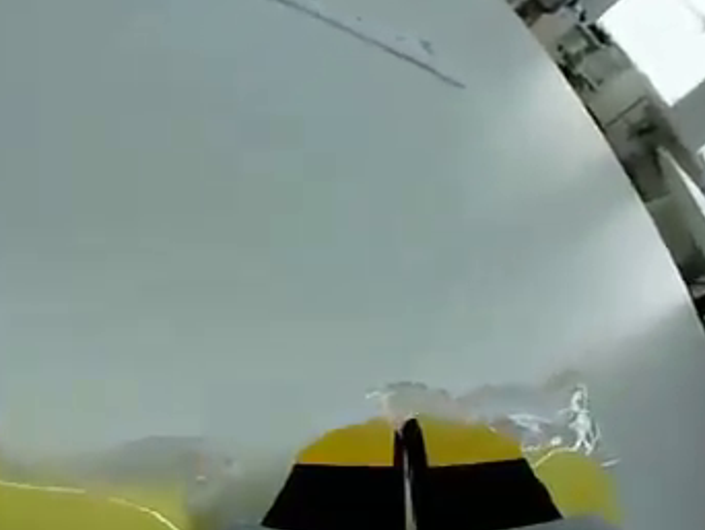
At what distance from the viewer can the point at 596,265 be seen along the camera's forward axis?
33.8cm

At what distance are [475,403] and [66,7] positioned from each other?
0.866 ft

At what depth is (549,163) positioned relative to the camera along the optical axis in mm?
389

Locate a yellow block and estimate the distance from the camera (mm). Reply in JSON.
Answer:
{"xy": [578, 483], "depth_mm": 126}

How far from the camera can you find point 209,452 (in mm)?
114

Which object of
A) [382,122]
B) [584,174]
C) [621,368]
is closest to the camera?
[382,122]

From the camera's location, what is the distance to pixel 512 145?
0.35 meters

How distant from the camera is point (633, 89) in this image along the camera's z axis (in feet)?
12.73

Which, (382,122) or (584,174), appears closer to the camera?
(382,122)

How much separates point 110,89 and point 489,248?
214mm

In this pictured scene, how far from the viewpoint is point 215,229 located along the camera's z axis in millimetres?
152

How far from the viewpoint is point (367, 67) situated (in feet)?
0.90

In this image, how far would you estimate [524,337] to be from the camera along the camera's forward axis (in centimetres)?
22.4

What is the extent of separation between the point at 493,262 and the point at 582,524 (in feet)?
0.66

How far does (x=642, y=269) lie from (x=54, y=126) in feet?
1.74

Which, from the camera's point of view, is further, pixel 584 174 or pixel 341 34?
pixel 584 174

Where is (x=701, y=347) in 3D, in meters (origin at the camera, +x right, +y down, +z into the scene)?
(0.468, 0.131, 0.449)

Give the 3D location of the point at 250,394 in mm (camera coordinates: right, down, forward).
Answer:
(-32, 41, 130)
